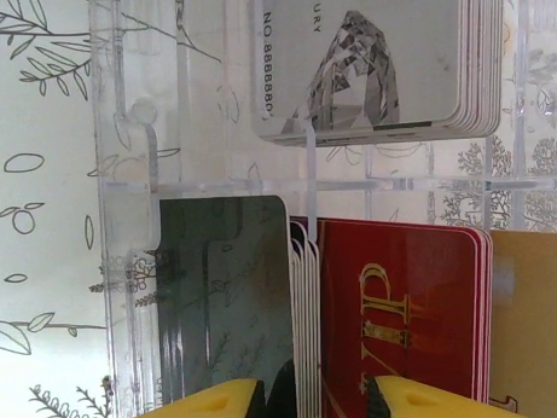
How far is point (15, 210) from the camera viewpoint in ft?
0.377

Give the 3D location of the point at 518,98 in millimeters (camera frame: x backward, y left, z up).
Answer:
(-202, -107, 49)

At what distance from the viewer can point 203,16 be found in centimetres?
13.3

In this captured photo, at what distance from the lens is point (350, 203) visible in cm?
16.2

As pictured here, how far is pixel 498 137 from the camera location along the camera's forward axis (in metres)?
0.198

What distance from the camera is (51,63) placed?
0.117m

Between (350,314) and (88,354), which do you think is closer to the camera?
(350,314)

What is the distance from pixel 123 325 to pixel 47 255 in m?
0.027

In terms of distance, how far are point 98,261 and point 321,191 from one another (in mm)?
71

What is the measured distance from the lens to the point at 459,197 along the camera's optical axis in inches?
7.42

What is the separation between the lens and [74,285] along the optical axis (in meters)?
0.122

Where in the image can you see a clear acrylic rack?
[128,232]

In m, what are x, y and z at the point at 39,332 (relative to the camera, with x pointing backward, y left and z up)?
(-0.119, 0.059, -0.031)

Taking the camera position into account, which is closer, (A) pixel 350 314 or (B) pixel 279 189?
(A) pixel 350 314

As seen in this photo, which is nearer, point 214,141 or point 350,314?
point 350,314

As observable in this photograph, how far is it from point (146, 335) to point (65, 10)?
8.5 centimetres

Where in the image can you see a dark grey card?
(224,294)

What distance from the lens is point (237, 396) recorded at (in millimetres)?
81

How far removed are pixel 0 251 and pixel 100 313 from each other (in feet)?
0.091
